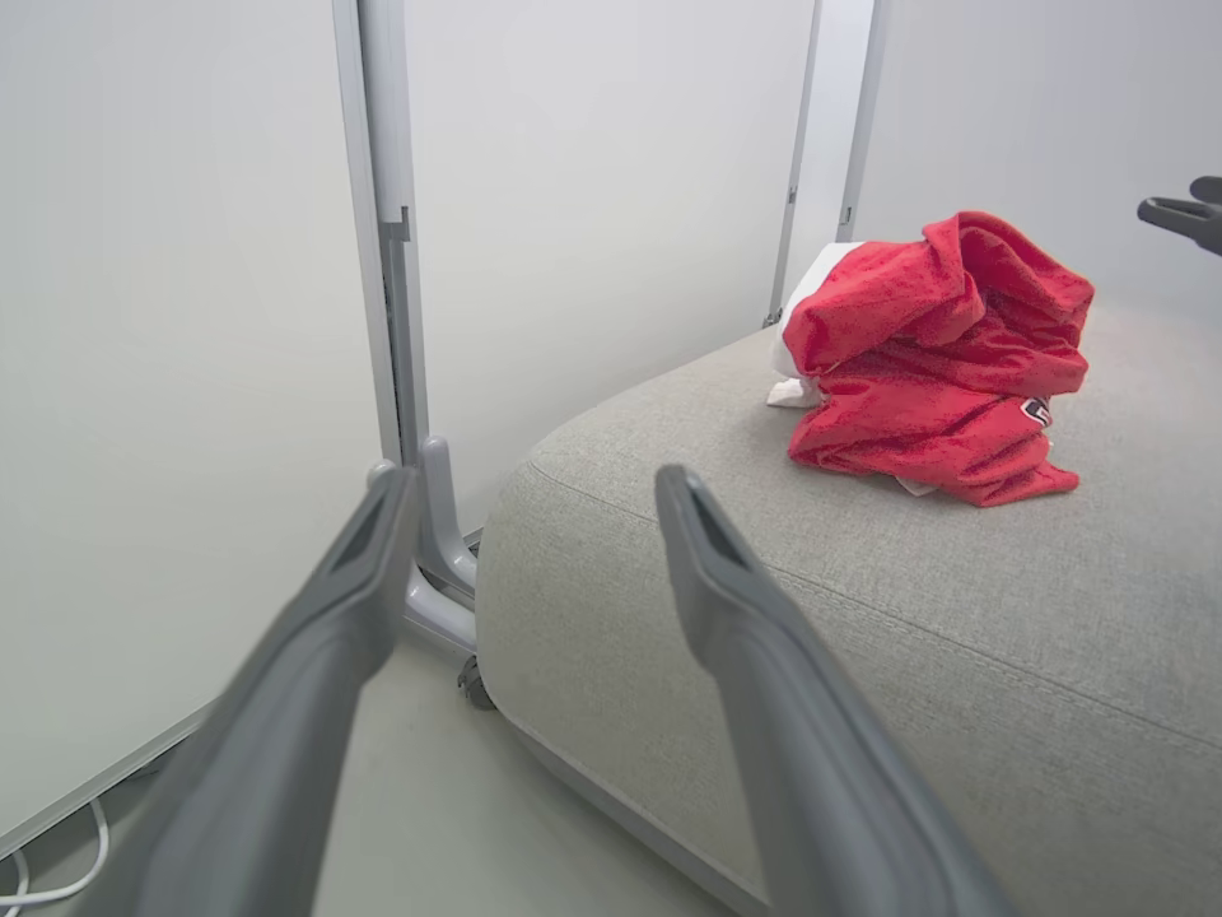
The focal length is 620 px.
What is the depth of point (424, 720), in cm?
66.4
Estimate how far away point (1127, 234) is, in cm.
100.8
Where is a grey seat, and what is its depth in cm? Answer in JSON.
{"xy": [1101, 638], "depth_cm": 27.6}
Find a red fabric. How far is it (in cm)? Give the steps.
Pixel: (932, 335)
Edges: (786, 342), (1085, 367)
Span in pixels = √((1085 − 786)² + (367 − 342)²) = 300 px
Physical span ≈ 17.1 cm
Distance = focal length × physical span ÷ span in pixels = 620 × 17.1 ÷ 300 = 35.3 cm
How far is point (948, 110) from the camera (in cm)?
114.2
